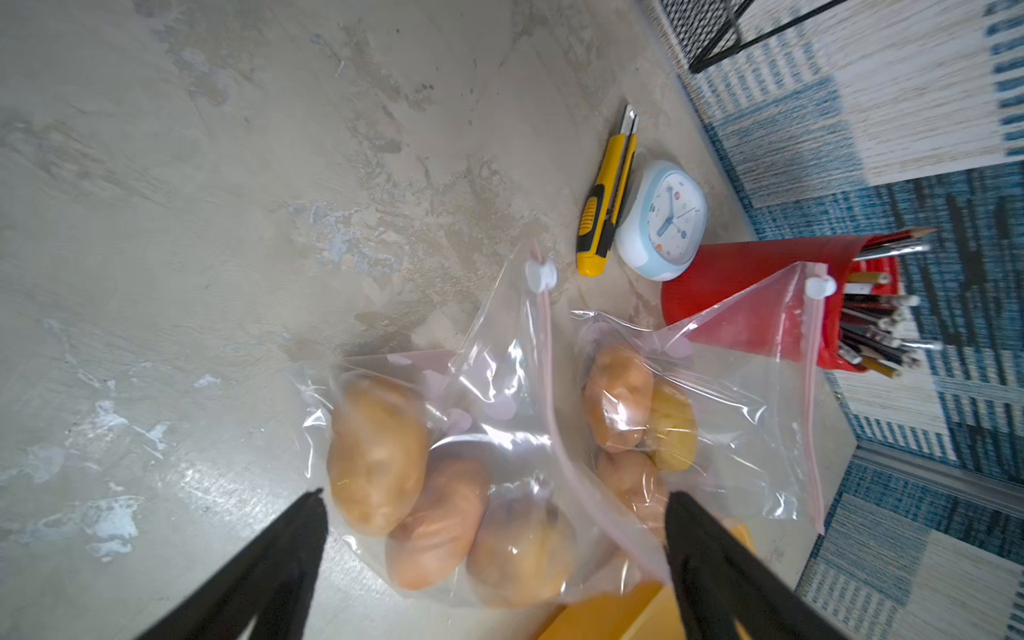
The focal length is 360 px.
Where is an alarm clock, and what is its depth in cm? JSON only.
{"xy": [659, 232], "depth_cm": 35.4}
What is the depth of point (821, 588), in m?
0.625
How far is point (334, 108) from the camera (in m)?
0.245
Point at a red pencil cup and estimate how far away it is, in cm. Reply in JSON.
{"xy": [734, 265], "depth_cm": 34.6}
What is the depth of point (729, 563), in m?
0.070
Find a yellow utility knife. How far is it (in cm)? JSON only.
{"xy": [599, 218], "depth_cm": 33.3}
